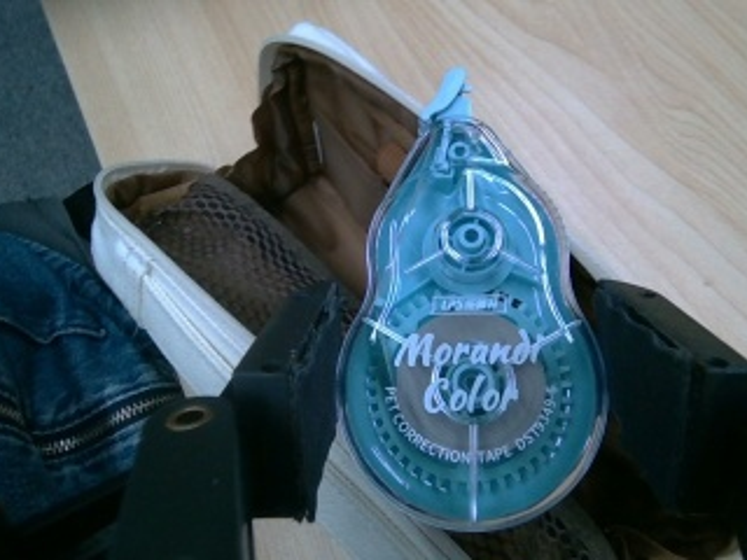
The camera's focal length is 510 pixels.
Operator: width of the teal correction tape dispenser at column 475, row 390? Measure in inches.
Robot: approx. 1.6 inches
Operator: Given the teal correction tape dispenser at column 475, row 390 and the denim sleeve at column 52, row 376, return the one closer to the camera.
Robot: the teal correction tape dispenser
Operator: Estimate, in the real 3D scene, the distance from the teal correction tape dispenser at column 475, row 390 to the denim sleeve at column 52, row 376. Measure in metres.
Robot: approx. 0.220 metres
